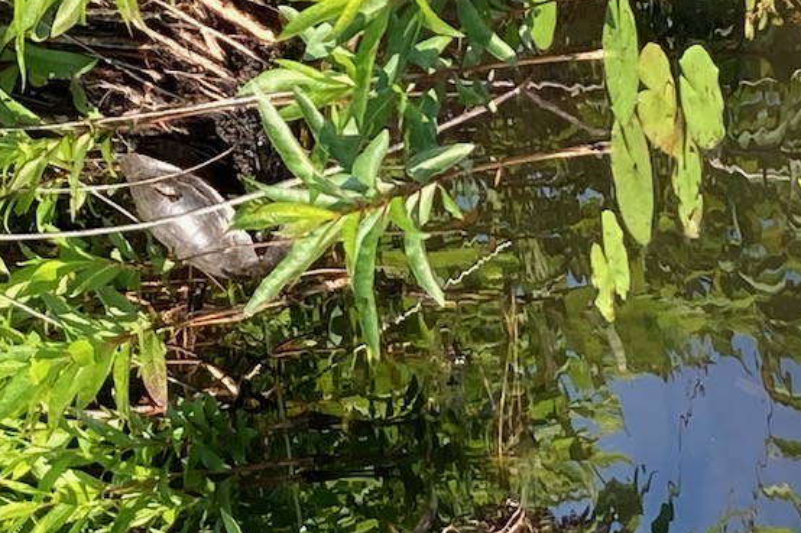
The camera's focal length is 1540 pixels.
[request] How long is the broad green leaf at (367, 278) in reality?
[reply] 0.11 m
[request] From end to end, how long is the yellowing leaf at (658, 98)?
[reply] 0.10 m
